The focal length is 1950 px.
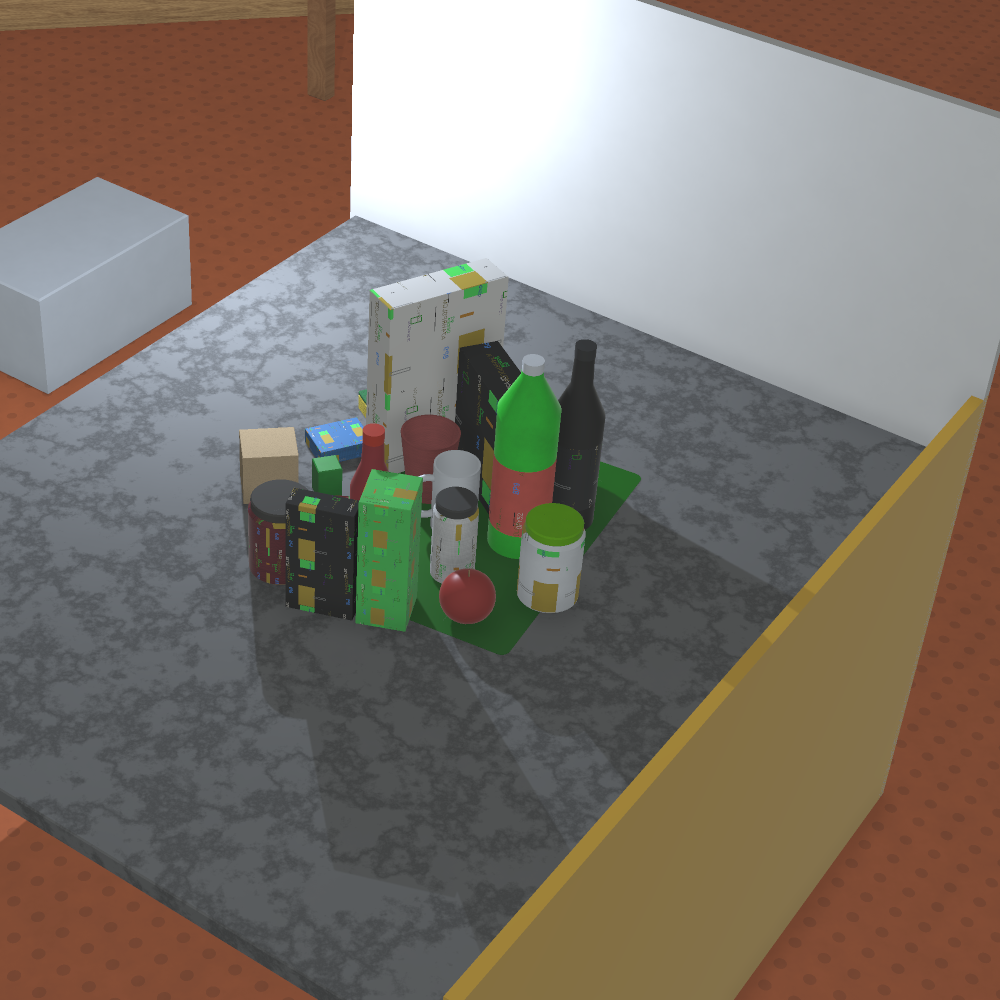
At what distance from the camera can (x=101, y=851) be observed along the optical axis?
90.75 inches

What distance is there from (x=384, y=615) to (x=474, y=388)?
381 mm

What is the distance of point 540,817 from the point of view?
2391 mm

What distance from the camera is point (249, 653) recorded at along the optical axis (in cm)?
259.0

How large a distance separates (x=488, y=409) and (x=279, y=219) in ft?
7.713

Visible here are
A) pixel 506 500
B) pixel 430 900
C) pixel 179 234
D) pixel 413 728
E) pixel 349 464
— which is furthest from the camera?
pixel 179 234

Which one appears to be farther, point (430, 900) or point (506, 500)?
point (506, 500)

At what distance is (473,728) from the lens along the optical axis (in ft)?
8.221

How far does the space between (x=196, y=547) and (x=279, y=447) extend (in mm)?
190

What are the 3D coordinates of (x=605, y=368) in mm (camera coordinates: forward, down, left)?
(3181, -214, -172)

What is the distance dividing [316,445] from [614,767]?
0.748 m

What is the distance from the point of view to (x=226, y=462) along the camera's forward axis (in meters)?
2.916

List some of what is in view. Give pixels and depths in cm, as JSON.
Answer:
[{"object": "bottle", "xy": [522, 455], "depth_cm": 266.8}, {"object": "box", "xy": [336, 439], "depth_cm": 293.7}]

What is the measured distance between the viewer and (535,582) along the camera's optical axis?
265.7 centimetres

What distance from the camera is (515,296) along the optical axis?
3.338 meters

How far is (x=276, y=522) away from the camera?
2.631 meters

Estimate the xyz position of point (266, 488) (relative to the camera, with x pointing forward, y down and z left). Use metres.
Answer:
(2.670, -0.016, 0.319)

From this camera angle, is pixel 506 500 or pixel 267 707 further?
pixel 506 500
